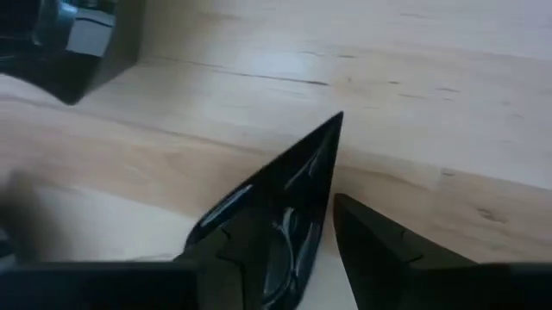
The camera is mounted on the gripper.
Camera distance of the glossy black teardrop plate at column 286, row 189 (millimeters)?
104
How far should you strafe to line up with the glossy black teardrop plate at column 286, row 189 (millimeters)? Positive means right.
-7
